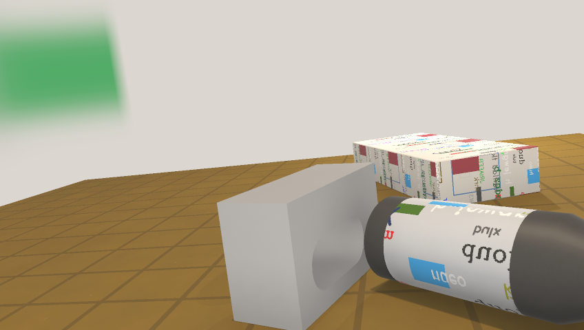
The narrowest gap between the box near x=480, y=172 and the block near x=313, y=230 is 13.3 centimetres.
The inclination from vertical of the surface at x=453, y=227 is 45°.
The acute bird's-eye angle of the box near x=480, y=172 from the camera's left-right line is 80°.
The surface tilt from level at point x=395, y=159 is 90°.
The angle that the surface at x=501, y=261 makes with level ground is 74°.
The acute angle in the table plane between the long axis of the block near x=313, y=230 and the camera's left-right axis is 59°.
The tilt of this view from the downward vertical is 82°.
